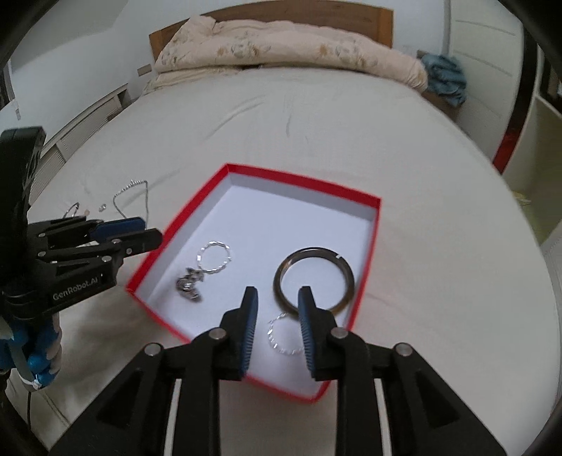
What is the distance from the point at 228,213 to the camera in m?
0.267

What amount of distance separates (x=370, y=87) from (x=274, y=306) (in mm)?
878

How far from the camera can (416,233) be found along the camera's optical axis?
0.234 m

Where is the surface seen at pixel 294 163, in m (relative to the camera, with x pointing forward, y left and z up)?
(0.328, -0.025, 0.114)

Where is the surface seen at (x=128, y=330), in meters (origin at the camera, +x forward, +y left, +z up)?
(0.180, 0.166, -0.105)

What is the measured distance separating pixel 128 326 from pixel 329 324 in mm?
221

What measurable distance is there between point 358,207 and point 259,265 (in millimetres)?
127

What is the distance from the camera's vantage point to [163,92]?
92.3 centimetres

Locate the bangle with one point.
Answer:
(313, 279)

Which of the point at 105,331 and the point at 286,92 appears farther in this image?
the point at 286,92

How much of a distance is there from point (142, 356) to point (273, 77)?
3.350ft

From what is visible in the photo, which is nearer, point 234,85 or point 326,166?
point 326,166

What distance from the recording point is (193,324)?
0.186 meters

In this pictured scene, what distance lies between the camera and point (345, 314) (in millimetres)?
177

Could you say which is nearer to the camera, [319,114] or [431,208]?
[431,208]

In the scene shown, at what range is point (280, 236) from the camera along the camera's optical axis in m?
0.238

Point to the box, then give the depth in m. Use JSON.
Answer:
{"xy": [302, 181], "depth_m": 0.246}

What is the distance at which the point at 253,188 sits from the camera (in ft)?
0.939

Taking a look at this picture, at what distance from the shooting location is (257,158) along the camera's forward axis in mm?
345
